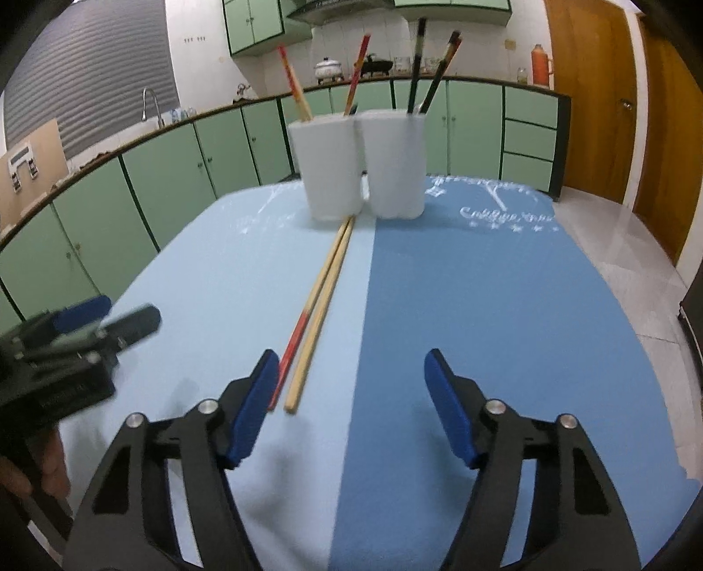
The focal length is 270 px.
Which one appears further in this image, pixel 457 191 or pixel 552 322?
pixel 457 191

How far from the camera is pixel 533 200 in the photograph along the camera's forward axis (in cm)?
32.0

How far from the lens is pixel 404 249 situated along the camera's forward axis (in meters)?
0.257

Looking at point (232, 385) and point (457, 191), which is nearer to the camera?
point (232, 385)

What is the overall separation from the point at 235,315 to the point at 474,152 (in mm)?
1824

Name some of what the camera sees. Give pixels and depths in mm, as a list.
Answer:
- darker blue mat [483, 308]: 188 mm
- white two-cup utensil holder [333, 170]: 279 mm

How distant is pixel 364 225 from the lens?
11.90 inches

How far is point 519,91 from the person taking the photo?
3.536ft

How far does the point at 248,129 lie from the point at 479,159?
161.9 centimetres

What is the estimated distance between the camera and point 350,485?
109 mm

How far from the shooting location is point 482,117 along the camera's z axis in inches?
51.65

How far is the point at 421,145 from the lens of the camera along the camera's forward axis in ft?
0.815

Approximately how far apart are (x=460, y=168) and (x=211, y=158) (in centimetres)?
162.7

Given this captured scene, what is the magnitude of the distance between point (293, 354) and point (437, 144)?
1.834 meters

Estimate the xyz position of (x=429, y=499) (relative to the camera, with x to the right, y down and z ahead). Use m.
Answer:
(0.037, 0.104, 0.097)

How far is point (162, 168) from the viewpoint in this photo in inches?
42.87

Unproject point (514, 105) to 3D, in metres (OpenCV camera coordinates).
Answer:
(1.003, -1.129, 1.159)

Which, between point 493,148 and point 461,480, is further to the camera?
point 493,148
